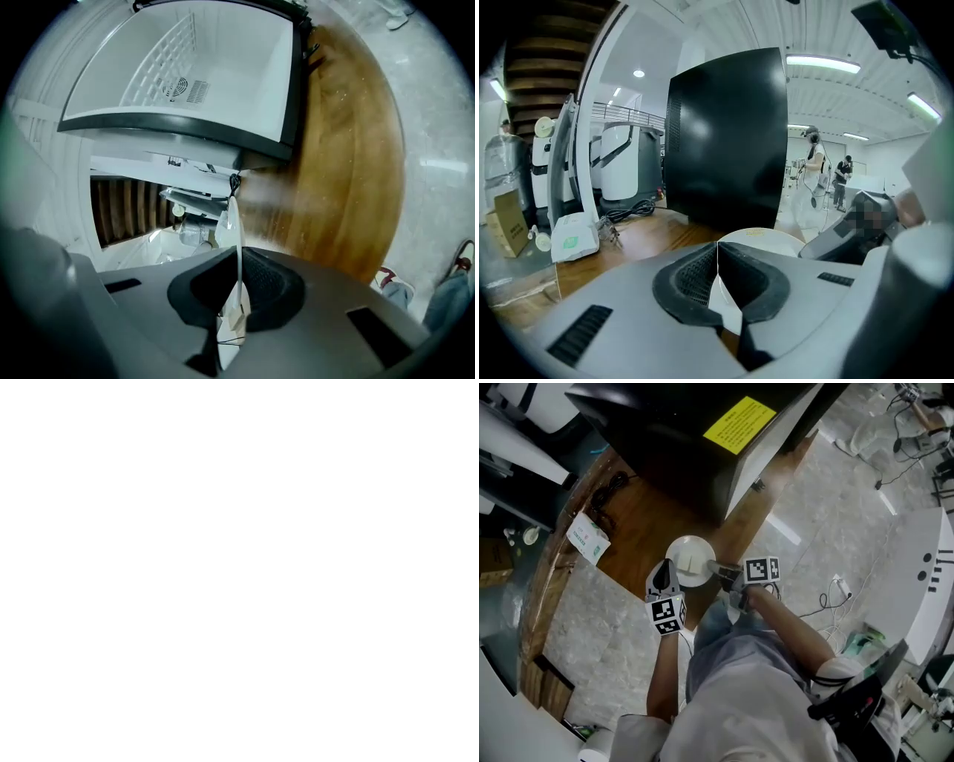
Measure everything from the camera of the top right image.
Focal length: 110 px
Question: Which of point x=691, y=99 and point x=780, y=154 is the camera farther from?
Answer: point x=691, y=99

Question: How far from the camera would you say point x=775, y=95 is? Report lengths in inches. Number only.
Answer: 8.5

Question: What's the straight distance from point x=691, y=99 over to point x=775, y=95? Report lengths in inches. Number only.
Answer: 9.9

